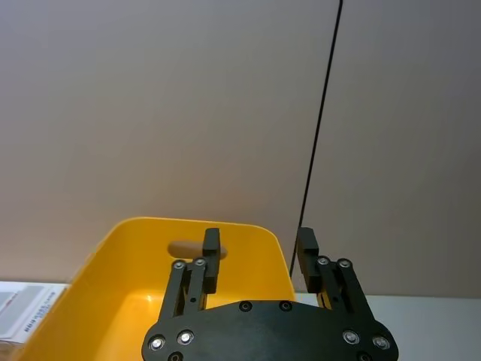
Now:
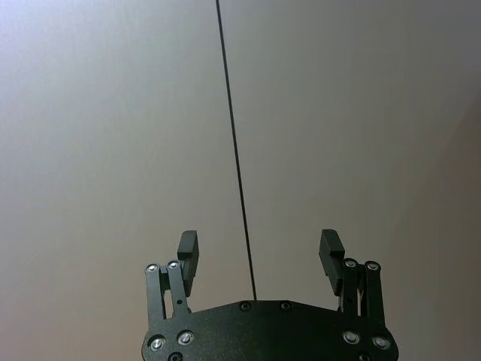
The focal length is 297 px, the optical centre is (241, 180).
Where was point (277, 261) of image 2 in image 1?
[350, 125]
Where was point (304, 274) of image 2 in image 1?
[374, 148]
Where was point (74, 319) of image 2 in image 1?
[116, 129]
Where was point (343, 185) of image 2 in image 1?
[466, 52]
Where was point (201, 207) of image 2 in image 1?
[283, 33]
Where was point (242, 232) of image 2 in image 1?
[322, 79]
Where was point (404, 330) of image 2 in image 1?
[452, 235]
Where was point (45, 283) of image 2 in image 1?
[88, 79]
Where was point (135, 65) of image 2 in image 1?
out of view
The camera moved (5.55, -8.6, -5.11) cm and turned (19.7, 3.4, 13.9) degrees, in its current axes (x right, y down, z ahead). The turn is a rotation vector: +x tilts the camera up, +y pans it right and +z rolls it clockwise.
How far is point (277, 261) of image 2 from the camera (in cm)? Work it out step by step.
In image 1: (350, 125)
Lens distortion: small
Without the rotation = (350, 125) rotated by (-19.7, -3.4, -13.9) degrees = (325, 205)
Shift in y = 205 - 261 = -56 px
Pixels from centre = 205 - 180 = 25 px
Depth = (focal length * move down - pixels from centre * move ahead) / shift = (297 * (-8.6) - 25 * (-5.11)) / (-56) = (-2554.2 - (-127.75)) / (-56) = -2426.45 / (-56) = 43.3 cm
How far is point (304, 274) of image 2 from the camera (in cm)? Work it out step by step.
In image 1: (374, 148)
Lens distortion: small
Without the rotation = (374, 148) rotated by (-19.7, -3.4, -13.9) degrees = (355, 221)
Shift in y = 221 - 274 = -53 px
Pixels from centre = 221 - 180 = 41 px
Depth = (focal length * move down - pixels from centre * move ahead) / shift = (297 * (-8.6) - 41 * (-5.11)) / (-53) = (-2554.2 - (-209.51)) / (-53) = -2344.69 / (-53) = 44.2 cm
